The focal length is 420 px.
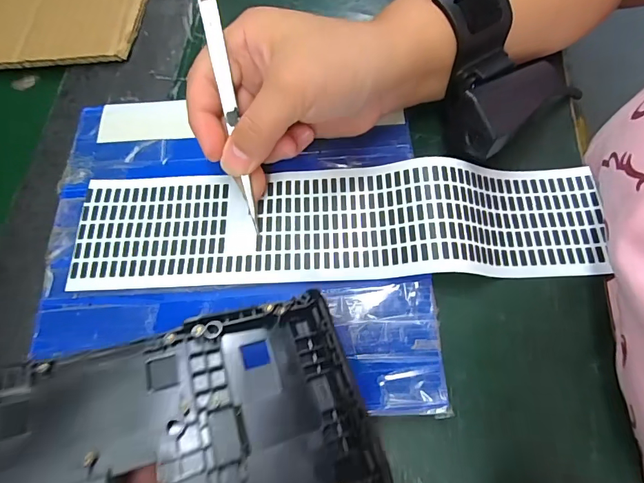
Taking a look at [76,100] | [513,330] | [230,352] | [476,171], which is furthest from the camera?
[76,100]

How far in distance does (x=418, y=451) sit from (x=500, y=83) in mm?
192

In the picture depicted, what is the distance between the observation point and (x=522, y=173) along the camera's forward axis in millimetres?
243

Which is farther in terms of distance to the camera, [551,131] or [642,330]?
[551,131]

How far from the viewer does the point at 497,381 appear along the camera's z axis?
0.20 meters

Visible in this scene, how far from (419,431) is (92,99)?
0.28 meters

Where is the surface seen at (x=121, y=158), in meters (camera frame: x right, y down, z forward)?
(-0.121, -0.050, 0.255)

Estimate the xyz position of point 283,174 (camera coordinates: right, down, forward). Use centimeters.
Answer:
(-2.2, -3.9, 24.0)

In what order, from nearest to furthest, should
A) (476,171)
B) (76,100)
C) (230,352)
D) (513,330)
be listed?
(230,352) < (513,330) < (476,171) < (76,100)

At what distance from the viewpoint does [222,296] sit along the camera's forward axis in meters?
0.22

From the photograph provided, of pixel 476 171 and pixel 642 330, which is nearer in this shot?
pixel 642 330

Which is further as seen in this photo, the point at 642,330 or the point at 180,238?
the point at 180,238

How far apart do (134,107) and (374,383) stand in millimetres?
223

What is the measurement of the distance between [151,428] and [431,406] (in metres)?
0.12

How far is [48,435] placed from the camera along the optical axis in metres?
0.13

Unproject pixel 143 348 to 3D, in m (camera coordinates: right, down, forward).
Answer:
(-0.062, 0.038, 0.151)

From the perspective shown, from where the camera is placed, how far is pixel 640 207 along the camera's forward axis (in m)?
0.17

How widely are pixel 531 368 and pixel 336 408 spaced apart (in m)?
0.12

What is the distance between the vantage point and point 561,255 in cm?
22.4

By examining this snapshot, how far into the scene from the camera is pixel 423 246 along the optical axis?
0.21 metres

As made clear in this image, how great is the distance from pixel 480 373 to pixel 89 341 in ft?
0.64

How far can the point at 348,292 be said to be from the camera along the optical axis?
21.6 centimetres

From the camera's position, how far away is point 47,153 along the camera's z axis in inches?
10.62
